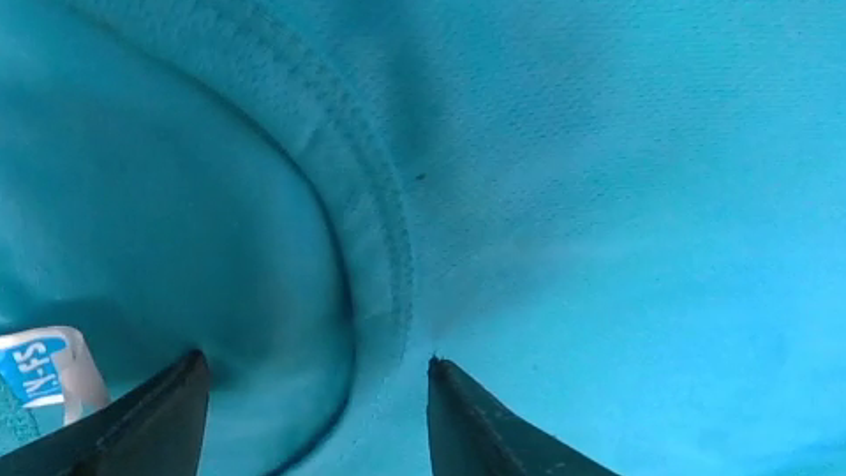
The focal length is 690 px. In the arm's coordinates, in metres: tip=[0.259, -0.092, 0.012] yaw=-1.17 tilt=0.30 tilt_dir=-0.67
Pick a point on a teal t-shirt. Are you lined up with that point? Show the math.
Teal t-shirt: at (557, 127)
Where the gripper would land: (309, 358)
Gap right in the picture ≈ 0.048 m
Gap up in the picture ≈ 0.051 m
Picture right, in the arm's axes = (cos(yaw), sin(yaw)) = (cos(-1.17), sin(-1.17)) = (0.390, -0.921)
Picture up, in the arm's axes = (-sin(yaw), cos(yaw)) = (0.921, 0.390)
Move = gap right · picture right + gap up · picture up = 0.048 · (0.390, -0.921) + 0.051 · (0.921, 0.390) = (0.066, -0.024) m
New position = tip + move = (0.259, -0.092) + (0.066, -0.024) = (0.325, -0.116) m
Distance to move = √(0.066² + (-0.024)²) = 0.070 m
Lined up (within 0.02 m)? 0.070 ≥ 0.02, so no
